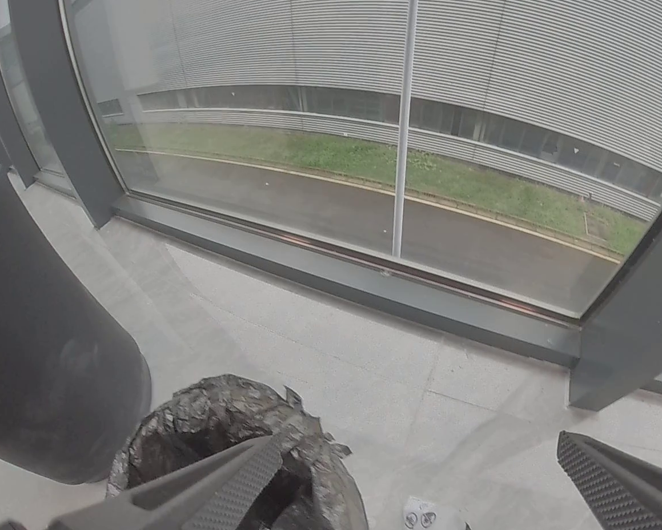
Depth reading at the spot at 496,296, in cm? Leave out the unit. 50.5
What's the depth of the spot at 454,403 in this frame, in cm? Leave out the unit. 43.2
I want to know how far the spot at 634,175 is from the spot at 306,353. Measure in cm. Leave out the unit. 59.9
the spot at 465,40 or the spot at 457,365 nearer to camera spot at 465,40
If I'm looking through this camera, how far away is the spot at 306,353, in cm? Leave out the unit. 54.4
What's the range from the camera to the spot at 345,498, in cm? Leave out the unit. 18.6
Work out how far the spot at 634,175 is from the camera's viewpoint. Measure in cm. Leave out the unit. 25.0
